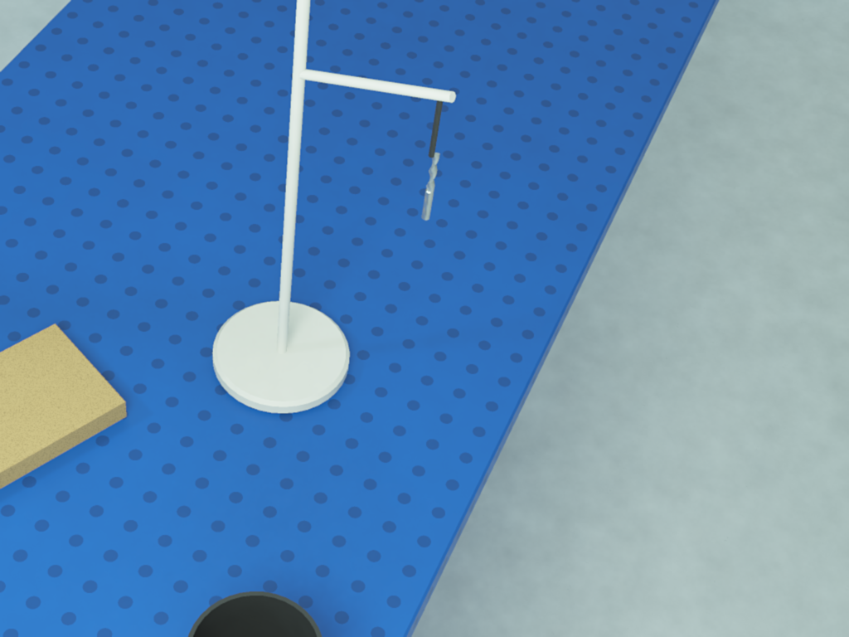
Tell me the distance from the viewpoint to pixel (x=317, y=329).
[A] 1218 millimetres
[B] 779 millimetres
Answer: A
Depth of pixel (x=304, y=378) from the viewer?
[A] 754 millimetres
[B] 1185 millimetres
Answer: B
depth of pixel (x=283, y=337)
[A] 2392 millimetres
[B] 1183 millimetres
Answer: B
